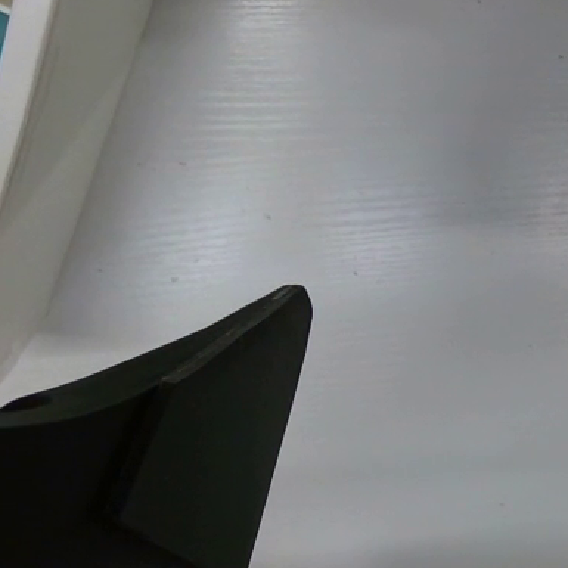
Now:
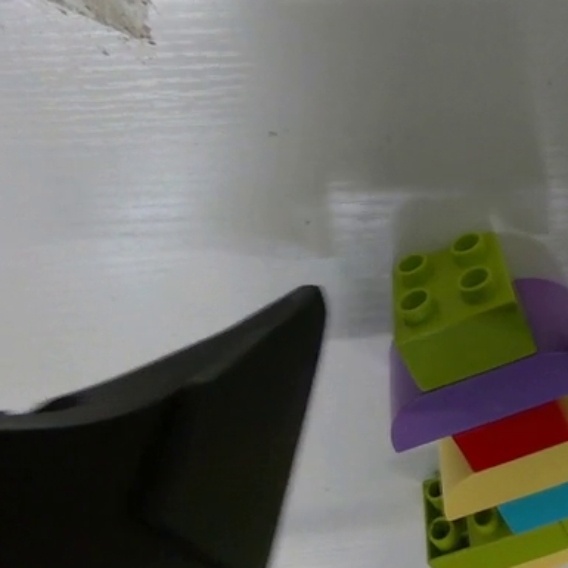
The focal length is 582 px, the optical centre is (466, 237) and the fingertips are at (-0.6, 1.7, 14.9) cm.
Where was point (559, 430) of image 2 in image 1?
out of view
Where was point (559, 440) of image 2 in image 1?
out of view
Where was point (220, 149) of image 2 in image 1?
[532, 66]
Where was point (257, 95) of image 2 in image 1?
[557, 30]
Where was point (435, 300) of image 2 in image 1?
out of view
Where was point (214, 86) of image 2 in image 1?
[534, 24]
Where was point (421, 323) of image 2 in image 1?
out of view
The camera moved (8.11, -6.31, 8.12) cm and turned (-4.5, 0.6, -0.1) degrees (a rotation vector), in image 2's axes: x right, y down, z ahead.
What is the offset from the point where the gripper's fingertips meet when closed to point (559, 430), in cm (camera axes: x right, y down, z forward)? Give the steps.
In image 1: out of view, so can't triangulate
Estimated depth ~ 16.1 cm
Right of the camera = (x - centre x) * depth / focal length = (559 - 466) * 16.1 / 582 = 2.6 cm
Down from the camera = (y - centre y) * depth / focal length = (430 - 237) * 16.1 / 582 = 5.3 cm
From the fingertips = (right, down, depth) - fingertips = (2.6, 5.3, 16.1) - (-0.6, 1.7, 14.9) = (3.2, 3.6, 1.2) cm
Between the fingers? no
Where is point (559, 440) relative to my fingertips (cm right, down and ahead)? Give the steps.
In image 1: out of view, so can't triangulate
Estimated depth ~ 16.3 cm
Right of the camera = (x - centre x) * depth / focal length = (559 - 466) * 16.3 / 582 = 2.6 cm
Down from the camera = (y - centre y) * depth / focal length = (440 - 237) * 16.3 / 582 = 5.7 cm
From the fingertips = (right, down, depth) - fingertips = (2.6, 5.7, 16.3) - (-0.6, 1.7, 14.9) = (3.2, 4.0, 1.4) cm
Between the fingers? no
